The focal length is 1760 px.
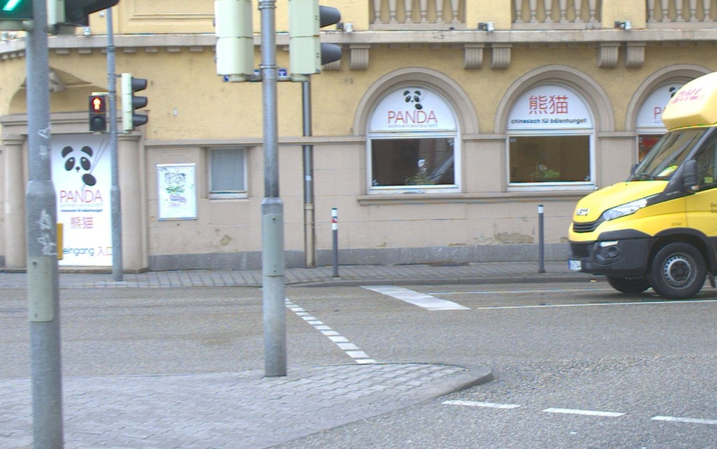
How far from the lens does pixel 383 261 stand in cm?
2864

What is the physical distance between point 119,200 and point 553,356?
50.5 feet

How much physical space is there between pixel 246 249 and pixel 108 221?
2.40 metres

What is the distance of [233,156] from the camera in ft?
94.0

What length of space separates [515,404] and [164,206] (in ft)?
56.5

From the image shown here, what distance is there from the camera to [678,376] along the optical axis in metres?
13.1

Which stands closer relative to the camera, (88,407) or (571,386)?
(88,407)

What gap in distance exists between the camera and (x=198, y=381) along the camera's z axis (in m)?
12.6

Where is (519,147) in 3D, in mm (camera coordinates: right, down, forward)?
(2664, -1263, 29046)

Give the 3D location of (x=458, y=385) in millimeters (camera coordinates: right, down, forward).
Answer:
(701, 1112, 12243)

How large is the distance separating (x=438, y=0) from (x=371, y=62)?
1.51 meters

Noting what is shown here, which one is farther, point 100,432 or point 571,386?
point 571,386

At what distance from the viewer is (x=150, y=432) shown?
10.2 m

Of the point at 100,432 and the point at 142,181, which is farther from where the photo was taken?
the point at 142,181

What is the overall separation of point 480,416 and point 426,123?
1811cm

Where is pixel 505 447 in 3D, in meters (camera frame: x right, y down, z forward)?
(0.82, 1.24, 9.83)

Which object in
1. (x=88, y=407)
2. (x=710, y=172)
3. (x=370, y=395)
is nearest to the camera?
(x=88, y=407)

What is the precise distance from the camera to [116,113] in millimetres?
26542

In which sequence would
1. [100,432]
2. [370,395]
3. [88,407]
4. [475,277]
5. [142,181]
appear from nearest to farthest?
[100,432] → [88,407] → [370,395] → [475,277] → [142,181]

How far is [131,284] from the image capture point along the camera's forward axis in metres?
26.0

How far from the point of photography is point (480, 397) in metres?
12.1

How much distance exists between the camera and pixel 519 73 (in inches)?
1136

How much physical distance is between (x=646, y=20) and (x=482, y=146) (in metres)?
3.39
